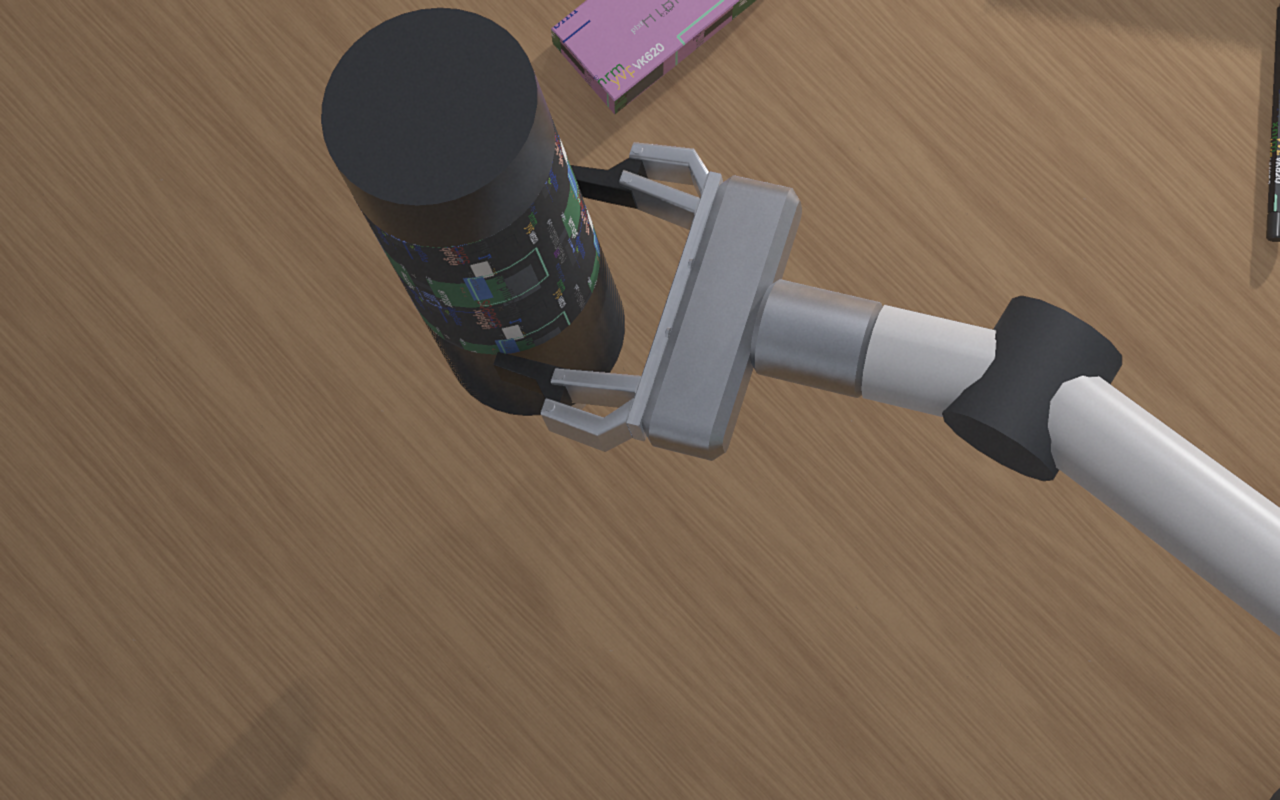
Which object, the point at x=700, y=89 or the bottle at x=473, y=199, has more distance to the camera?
the point at x=700, y=89

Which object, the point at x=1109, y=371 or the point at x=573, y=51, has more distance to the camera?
the point at x=573, y=51

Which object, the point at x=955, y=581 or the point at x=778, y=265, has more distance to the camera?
the point at x=955, y=581

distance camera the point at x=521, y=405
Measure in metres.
1.24 m

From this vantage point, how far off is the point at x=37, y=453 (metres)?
1.39 m

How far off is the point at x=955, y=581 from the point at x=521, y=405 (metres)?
0.27 m

